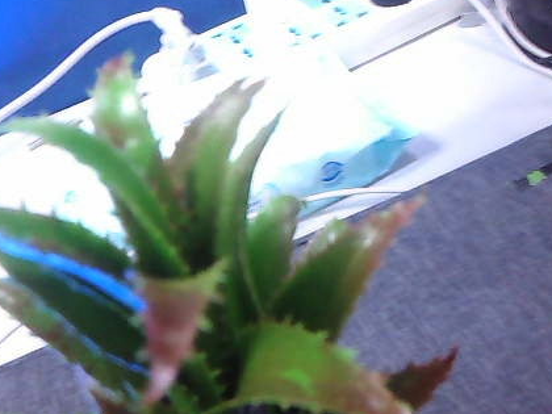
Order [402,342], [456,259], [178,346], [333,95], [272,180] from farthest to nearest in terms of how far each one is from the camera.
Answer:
1. [333,95]
2. [272,180]
3. [456,259]
4. [402,342]
5. [178,346]

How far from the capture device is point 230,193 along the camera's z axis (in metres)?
0.091

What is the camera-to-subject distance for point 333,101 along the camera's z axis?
0.379 meters

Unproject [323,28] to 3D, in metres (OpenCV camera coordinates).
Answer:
(0.038, -0.140, 0.461)

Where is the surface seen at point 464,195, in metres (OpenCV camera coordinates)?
(0.103, -0.007, 0.331)

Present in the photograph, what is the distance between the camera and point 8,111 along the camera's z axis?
49.6cm

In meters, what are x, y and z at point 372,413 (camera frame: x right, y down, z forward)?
(0.010, 0.022, 0.066)

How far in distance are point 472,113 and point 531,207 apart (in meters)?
0.114

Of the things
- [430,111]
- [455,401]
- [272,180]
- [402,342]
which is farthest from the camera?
[430,111]

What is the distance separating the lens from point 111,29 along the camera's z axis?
490 millimetres

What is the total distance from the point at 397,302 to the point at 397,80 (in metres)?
0.213

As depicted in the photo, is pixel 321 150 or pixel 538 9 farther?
pixel 538 9

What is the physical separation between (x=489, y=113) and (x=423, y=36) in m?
0.109

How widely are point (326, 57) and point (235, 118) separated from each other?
358 mm

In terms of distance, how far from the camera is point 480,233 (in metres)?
0.312

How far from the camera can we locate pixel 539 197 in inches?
12.47

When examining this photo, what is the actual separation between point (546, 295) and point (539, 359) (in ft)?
0.107

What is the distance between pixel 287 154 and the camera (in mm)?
351

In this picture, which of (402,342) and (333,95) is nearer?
(402,342)

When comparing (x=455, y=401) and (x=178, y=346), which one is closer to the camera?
(x=178, y=346)

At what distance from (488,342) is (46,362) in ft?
0.711

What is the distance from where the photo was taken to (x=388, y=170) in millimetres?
382

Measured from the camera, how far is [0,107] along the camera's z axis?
19.58 inches
